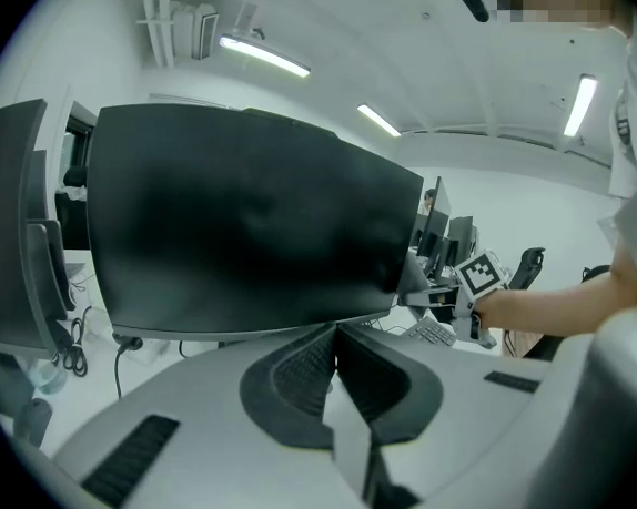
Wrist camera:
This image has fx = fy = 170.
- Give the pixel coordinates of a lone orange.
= Lone orange not visible
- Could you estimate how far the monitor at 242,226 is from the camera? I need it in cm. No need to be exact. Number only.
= 20
